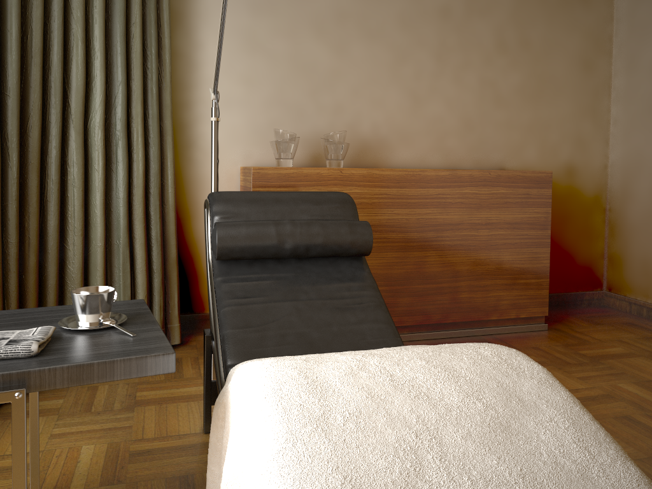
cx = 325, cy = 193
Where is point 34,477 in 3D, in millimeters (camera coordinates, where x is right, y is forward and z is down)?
(-769, 1484, 748)

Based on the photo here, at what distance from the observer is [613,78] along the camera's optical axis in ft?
12.2

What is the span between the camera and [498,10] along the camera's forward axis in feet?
11.4

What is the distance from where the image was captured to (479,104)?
3.47m

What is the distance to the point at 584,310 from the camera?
11.9ft

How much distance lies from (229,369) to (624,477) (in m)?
1.02

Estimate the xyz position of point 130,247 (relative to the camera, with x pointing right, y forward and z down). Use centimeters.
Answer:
(-90, 259, 25)

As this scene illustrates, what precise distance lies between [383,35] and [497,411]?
2.64 metres

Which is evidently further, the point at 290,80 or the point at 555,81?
the point at 555,81

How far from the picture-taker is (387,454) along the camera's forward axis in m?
0.86

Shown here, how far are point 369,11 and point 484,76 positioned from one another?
831mm

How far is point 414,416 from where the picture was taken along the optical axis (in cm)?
94

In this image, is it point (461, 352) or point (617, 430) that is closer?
point (461, 352)

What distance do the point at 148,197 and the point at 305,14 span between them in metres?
1.34

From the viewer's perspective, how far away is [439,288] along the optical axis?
2955 millimetres

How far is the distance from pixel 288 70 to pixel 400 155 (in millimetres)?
824

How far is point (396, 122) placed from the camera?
332 centimetres

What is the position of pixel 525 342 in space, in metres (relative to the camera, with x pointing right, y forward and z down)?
(1.04, 2.93, 0.78)

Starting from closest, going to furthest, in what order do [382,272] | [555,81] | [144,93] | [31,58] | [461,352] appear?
[461,352] → [31,58] → [144,93] → [382,272] → [555,81]

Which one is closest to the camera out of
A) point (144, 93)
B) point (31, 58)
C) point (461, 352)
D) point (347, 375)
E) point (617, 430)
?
point (347, 375)

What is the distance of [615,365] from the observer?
2607 mm

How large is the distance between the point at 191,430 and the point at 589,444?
4.51 ft

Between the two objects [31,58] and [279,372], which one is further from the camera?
[31,58]
